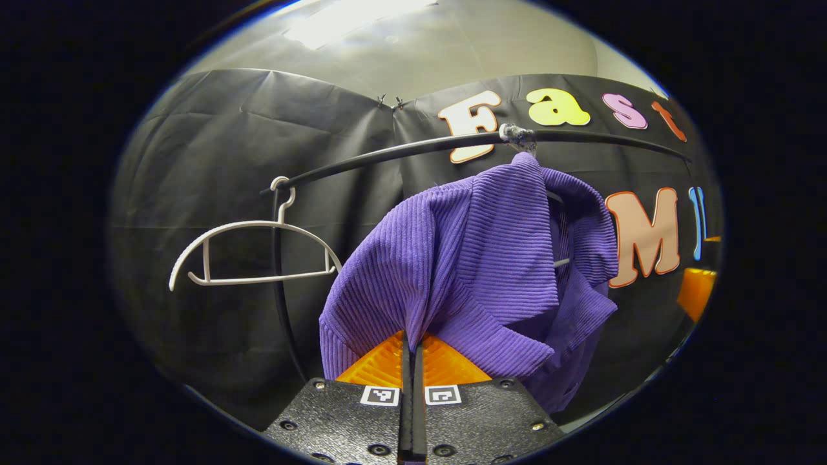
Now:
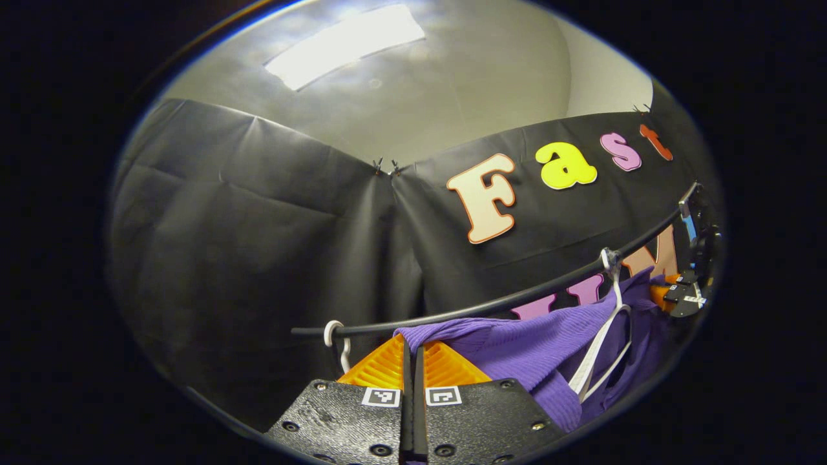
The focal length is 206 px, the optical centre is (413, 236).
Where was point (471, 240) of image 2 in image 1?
[453, 160]
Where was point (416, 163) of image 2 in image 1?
[417, 99]
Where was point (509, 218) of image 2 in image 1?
[489, 143]
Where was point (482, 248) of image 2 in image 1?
[461, 168]
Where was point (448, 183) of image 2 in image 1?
[440, 113]
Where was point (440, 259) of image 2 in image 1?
[422, 177]
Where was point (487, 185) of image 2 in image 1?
[473, 114]
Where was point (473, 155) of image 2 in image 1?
[467, 93]
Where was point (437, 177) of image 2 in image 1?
[431, 109]
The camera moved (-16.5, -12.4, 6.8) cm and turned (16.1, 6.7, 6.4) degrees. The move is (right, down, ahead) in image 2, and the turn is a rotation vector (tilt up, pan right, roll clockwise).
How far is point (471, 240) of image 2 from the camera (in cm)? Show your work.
In image 1: (453, 160)
Lens distortion: too large to triangulate
Estimated depth ≈ 65.7 cm
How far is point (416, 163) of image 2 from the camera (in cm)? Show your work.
In image 1: (417, 99)
Lens distortion: too large to triangulate
Estimated depth ≈ 89.5 cm
